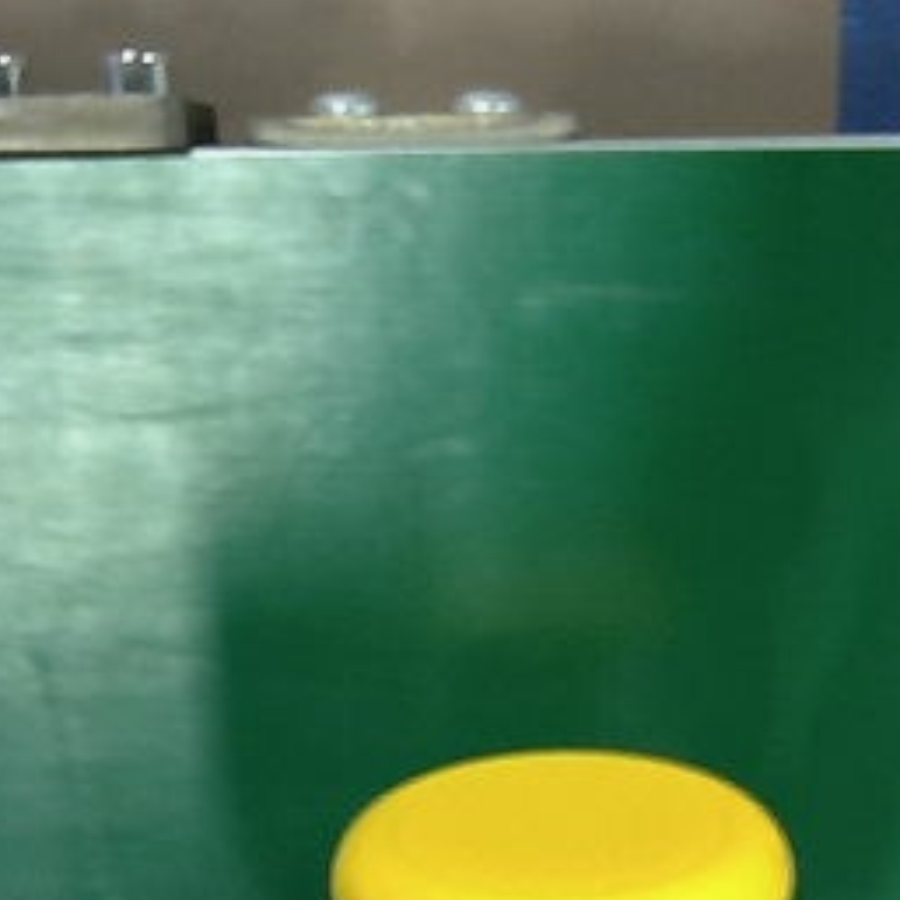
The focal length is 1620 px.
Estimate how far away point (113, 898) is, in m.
0.183
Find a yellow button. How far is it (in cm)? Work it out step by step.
Pixel: (558, 880)
Edge pixels: (334, 882), (793, 882)
Size in pixels = 793 − 334 = 459 px
Physical size ≈ 4.1 cm
Depth = focal length × physical size / size in pixels = 1620 × 4.1 / 459 = 14.5 cm
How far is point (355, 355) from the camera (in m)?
0.170
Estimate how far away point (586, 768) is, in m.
0.158
